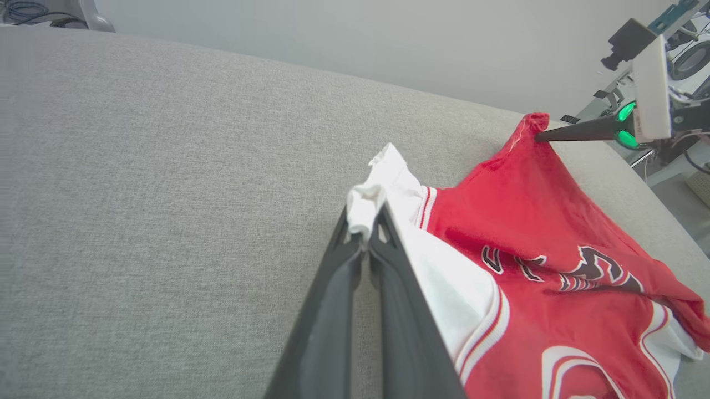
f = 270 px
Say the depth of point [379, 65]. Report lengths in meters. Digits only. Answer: 0.617
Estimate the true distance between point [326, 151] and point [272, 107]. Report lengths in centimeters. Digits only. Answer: 8.1
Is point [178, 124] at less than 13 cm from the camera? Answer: no
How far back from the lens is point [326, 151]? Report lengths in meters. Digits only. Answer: 0.272
